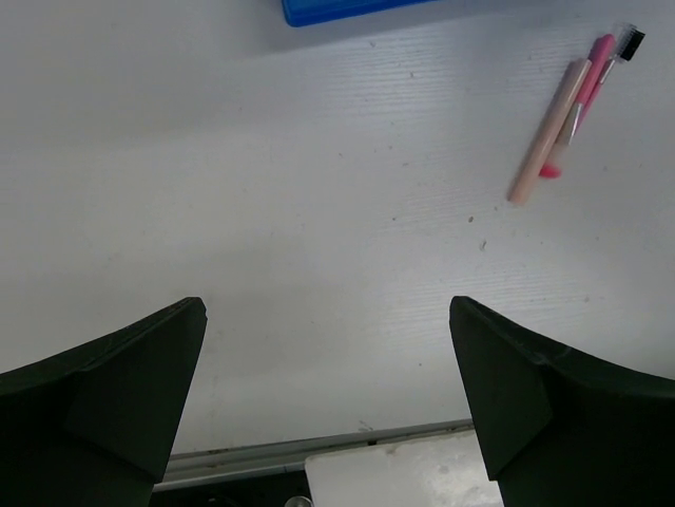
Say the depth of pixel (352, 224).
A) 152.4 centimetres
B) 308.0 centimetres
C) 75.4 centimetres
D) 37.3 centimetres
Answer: D)
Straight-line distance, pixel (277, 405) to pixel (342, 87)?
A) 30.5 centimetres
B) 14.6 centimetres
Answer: A)
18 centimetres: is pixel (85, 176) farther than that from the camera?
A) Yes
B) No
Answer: A)
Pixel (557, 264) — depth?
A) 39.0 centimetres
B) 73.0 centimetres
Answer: A)
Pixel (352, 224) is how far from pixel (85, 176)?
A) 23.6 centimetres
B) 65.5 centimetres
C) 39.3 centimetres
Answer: A)
